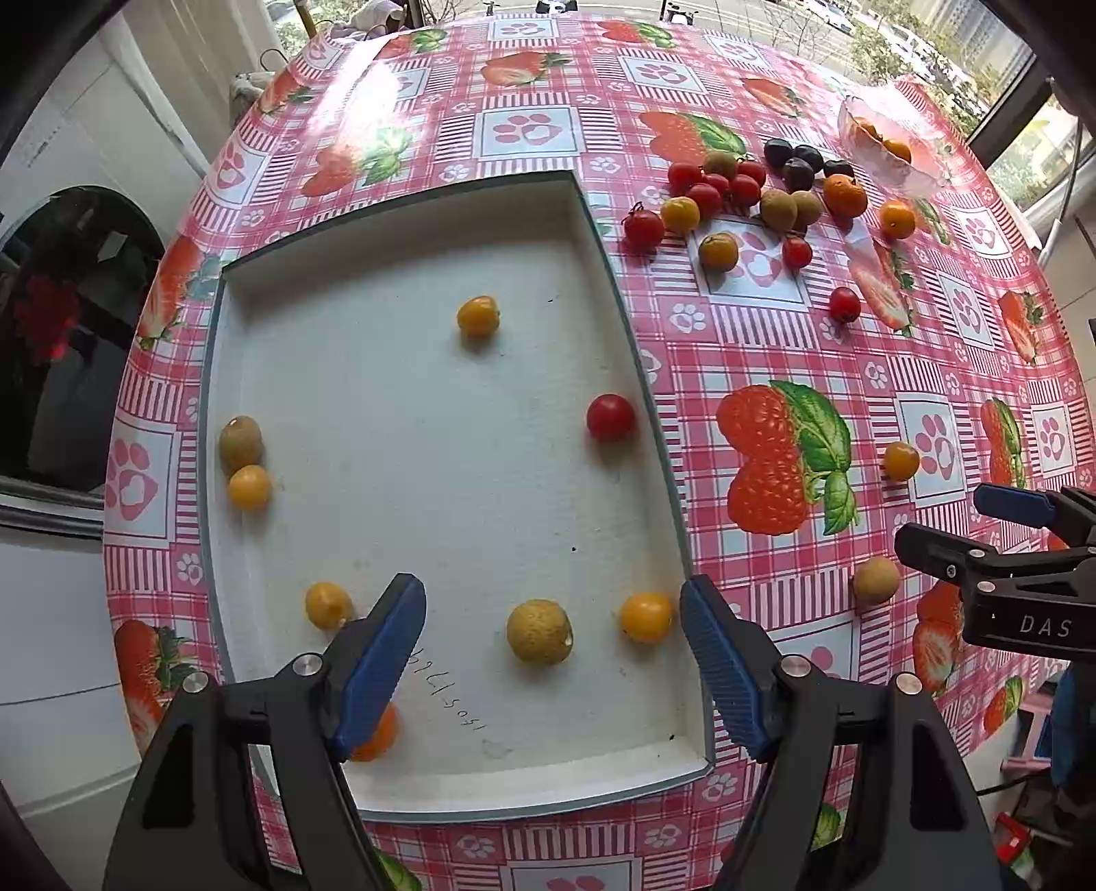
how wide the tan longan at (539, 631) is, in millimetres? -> 26mm
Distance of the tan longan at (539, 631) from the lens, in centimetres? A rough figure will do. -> 15cm
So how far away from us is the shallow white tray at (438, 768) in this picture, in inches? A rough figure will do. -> 6in
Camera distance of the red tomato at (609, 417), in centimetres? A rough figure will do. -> 18cm
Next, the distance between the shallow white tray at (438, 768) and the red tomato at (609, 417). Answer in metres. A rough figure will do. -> 0.18m
